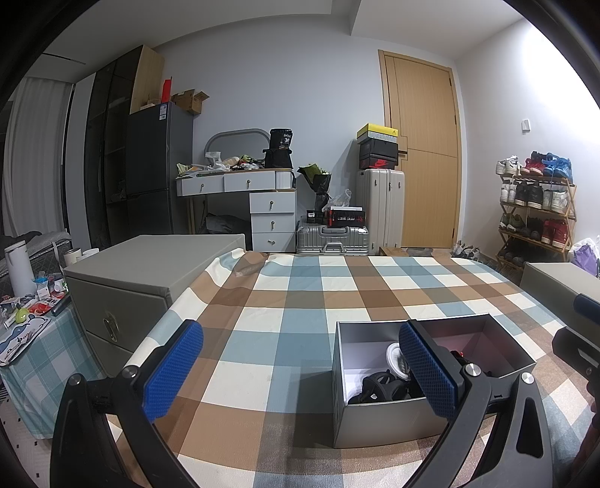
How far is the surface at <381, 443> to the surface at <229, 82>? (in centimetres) 257.3 centimetres.
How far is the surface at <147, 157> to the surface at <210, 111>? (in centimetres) 78.4 centimetres.
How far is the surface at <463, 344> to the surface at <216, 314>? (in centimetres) 33.9 centimetres.
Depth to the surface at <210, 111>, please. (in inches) 75.0 inches.
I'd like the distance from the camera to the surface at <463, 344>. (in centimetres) 19.9 centimetres.
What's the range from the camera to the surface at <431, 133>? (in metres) 1.891 metres.
